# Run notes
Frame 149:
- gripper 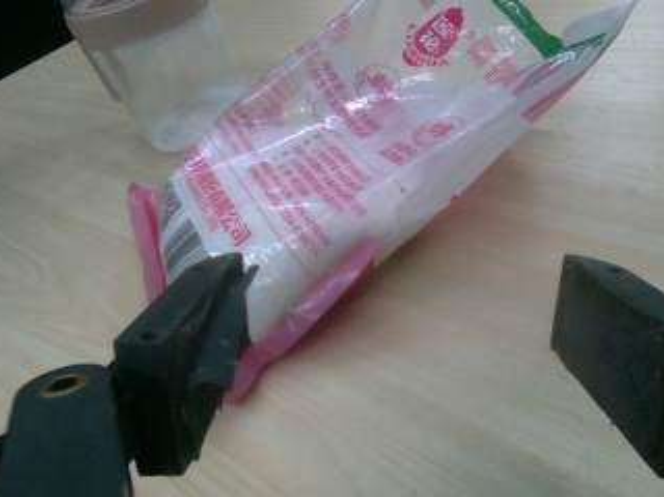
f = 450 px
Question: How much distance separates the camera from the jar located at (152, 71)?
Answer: 27.0 centimeters.

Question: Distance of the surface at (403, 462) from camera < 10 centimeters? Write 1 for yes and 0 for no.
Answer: 0

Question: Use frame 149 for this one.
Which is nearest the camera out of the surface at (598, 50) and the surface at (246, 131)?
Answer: The surface at (598, 50).

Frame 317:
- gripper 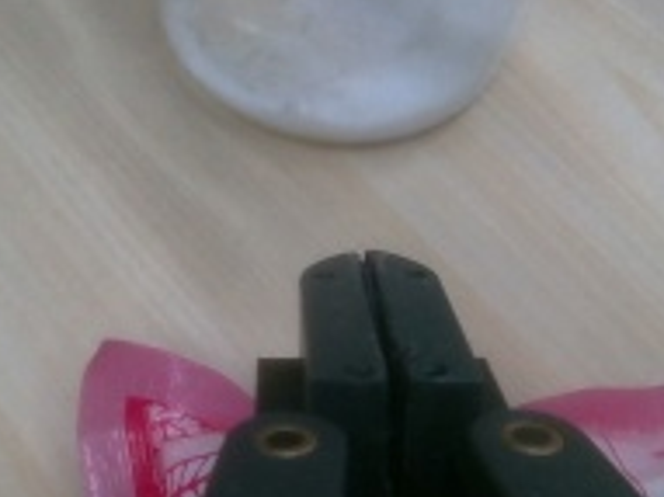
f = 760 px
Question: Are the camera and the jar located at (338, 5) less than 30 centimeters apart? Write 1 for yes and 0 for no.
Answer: 1

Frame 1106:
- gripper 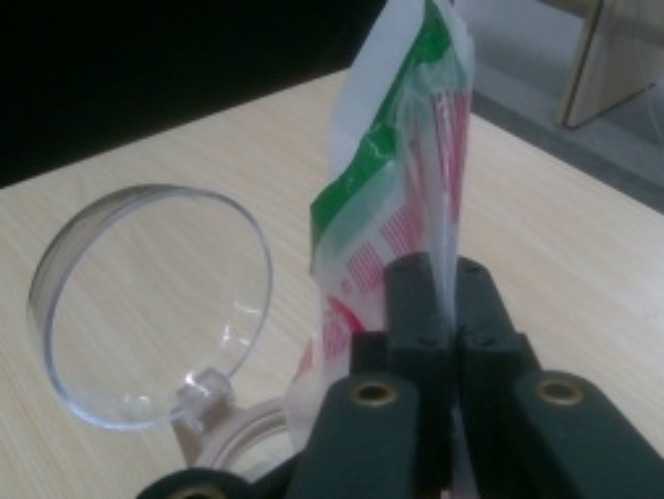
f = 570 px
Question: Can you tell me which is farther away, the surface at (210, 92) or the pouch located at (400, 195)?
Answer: The surface at (210, 92).

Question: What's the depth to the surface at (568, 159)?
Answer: 162.3 centimeters.

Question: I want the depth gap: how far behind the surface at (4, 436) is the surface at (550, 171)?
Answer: 17.8 centimeters.

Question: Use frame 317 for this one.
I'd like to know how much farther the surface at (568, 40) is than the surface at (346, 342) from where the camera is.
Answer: 9.9 centimeters.

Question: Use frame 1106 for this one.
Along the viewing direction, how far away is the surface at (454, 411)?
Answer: 8.0 centimeters.

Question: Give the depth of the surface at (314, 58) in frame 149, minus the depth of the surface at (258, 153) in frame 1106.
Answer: -30.9 centimeters.

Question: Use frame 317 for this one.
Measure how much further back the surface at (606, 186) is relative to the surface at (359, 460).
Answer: 8.6 centimeters.

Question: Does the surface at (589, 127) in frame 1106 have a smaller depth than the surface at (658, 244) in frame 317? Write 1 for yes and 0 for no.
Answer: 0

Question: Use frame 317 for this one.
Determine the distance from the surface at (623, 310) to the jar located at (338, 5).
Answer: 7.9 centimeters.

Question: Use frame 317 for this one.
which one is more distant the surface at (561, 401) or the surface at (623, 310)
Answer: The surface at (623, 310).

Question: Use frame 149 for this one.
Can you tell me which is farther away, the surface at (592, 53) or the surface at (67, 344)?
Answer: The surface at (67, 344).

